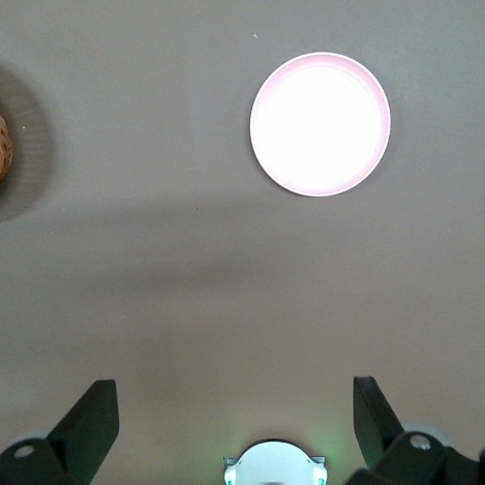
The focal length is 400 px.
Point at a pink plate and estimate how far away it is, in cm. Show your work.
Position in the image: (320, 117)
Endpoints: (320, 53), (320, 195)
Size in the image = 195 - 53 = 142 px
Real size ≈ 19.7 cm
Distance = focal length * real size / size in the image = 400 * 19.7 / 142 = 55.5 cm
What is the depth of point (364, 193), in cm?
60.4
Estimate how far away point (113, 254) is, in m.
0.65
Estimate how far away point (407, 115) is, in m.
0.57
